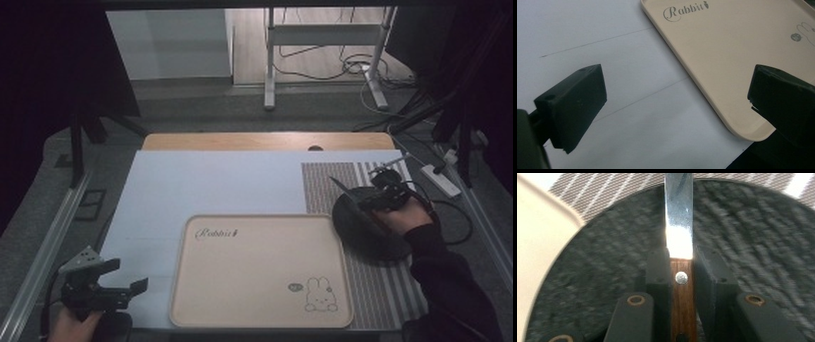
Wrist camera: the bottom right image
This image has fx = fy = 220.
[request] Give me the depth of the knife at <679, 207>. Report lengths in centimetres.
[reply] I'd estimate 10.1 centimetres.
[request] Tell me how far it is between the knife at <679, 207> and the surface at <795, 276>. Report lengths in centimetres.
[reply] roughly 8.2 centimetres
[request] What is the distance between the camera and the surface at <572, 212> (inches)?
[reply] Approximately 6.0 inches.
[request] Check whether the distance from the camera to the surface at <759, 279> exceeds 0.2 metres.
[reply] no
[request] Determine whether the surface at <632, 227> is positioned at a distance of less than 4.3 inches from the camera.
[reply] no
